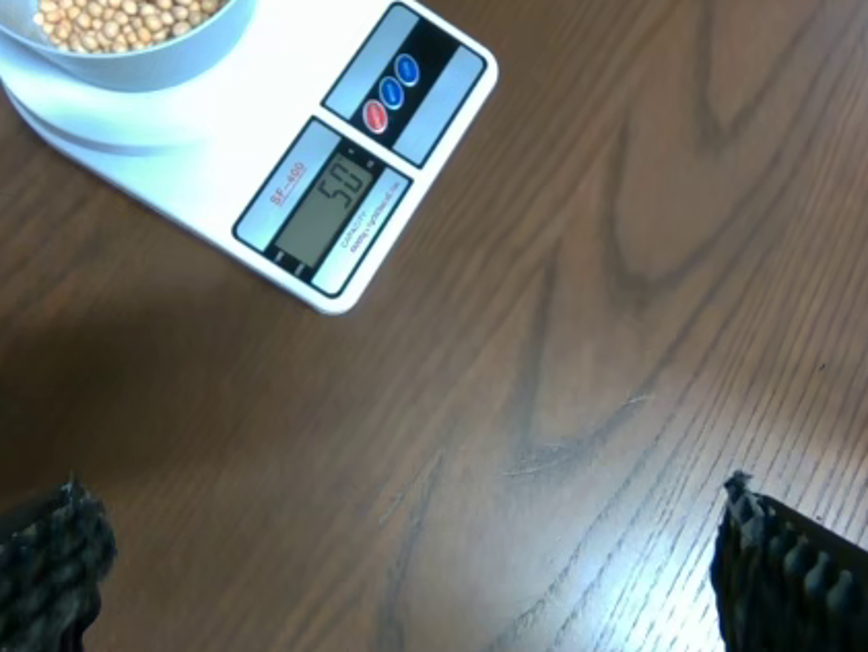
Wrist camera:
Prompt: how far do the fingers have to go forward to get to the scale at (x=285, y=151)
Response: about 22.8 cm

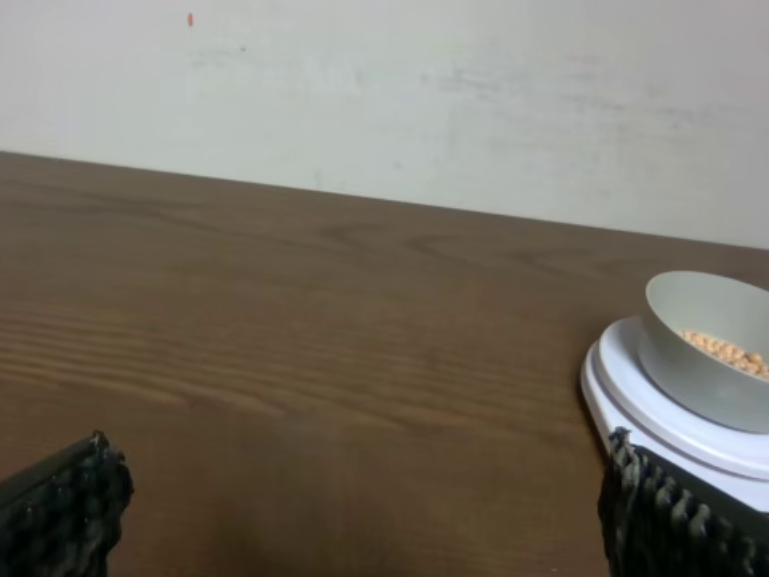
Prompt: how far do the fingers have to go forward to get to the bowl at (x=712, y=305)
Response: about 24.9 cm

